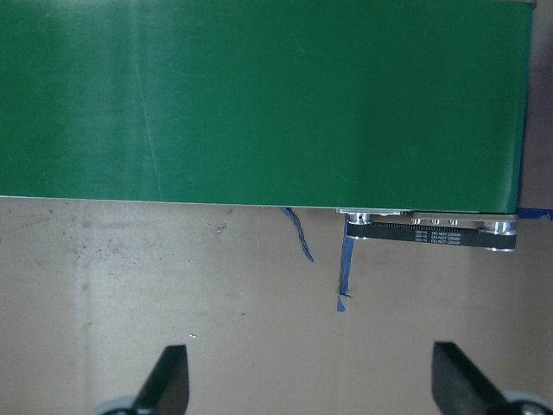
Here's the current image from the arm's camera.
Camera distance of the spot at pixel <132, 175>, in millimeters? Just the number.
301
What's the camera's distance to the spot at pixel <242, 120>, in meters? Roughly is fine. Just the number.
0.30
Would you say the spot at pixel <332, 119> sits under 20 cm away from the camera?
No
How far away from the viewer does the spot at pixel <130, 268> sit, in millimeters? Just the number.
380
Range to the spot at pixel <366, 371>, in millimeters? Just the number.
386
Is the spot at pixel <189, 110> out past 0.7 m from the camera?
No
